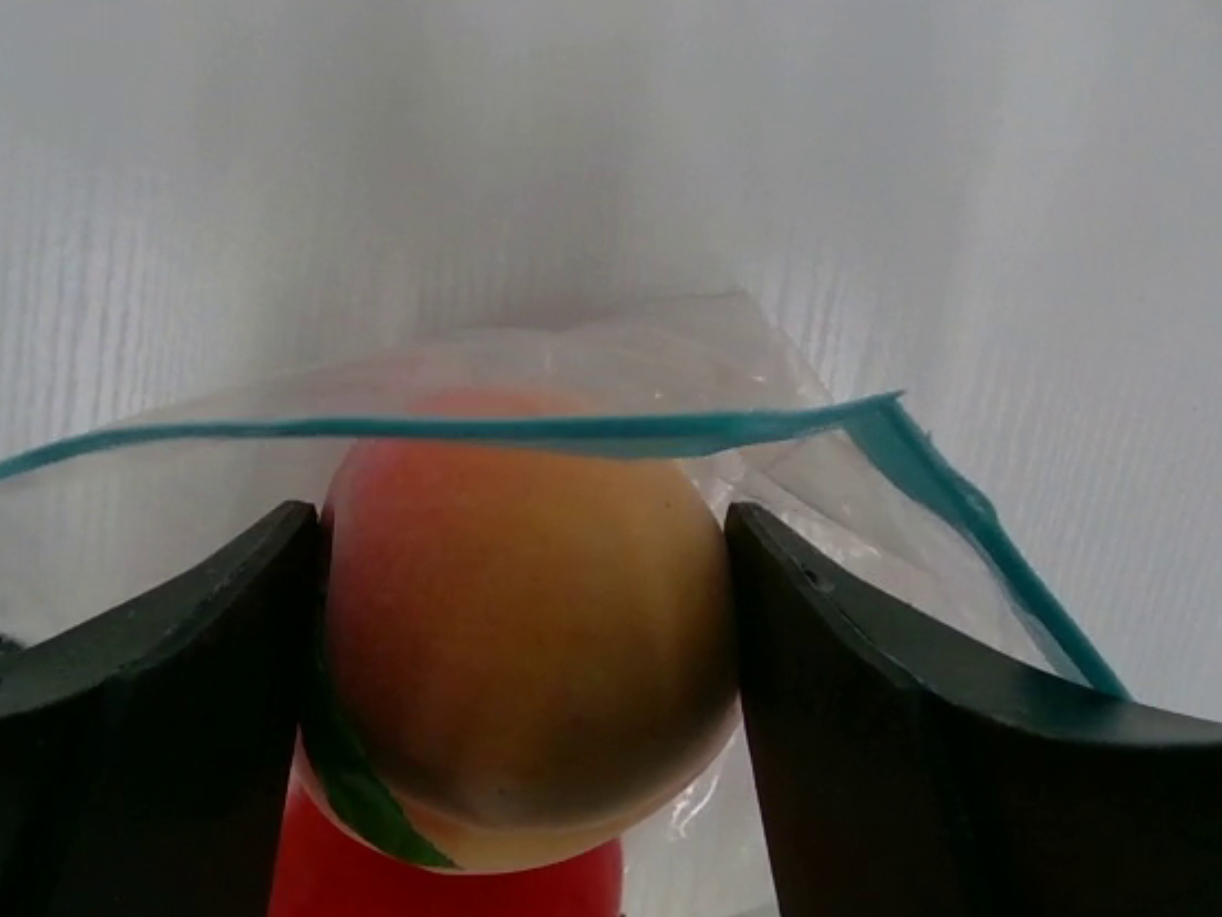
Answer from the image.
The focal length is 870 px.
The round orange-peach plastic fruit measures 0.06 m across.
The camera depth at the round orange-peach plastic fruit is 0.11 m.
